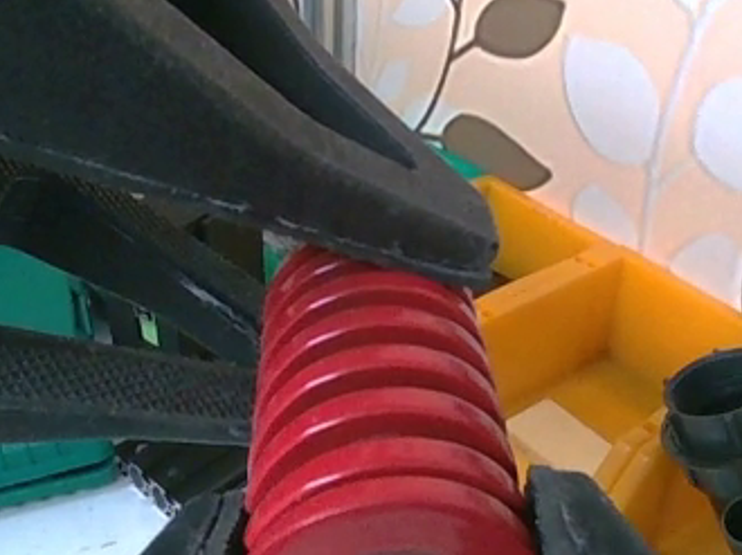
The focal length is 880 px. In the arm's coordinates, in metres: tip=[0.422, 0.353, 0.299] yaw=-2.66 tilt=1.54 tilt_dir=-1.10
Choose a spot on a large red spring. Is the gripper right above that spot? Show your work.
Large red spring: pixel (414, 450)
Spot straight below the gripper: (375, 524)
Error right in the image ≈ 0.003 m
Error up in the image ≈ -0.004 m
Image right, in the arm's axes = (cos(yaw), sin(yaw)) = (cos(-2.66), sin(-2.66)) = (-0.886, -0.463)
Image up, in the arm's axes = (-sin(yaw), cos(yaw)) = (0.463, -0.886)
Move = error right × image right + error up × image up = 0.003 × (-0.886, -0.463) + (-0.004) × (0.463, -0.886) = (-0.005, 0.002) m
Target = tip + move = (0.422, 0.353) + (-0.005, 0.002) = (0.417, 0.355) m
Length of the move = √((-0.005)² + 0.002²) = 0.005 m
Lined up (within 0.02 m)? 0.005 < 0.02, so yes
